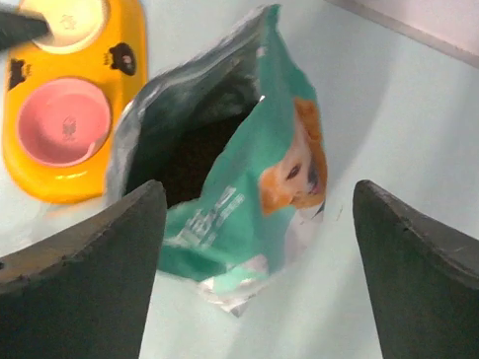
> What distance is the pouch near (257,192) from the robot's fingertips? Reply in plain English.
The gap between the jaw tips and the pouch near (257,192) is about 0.144 m.
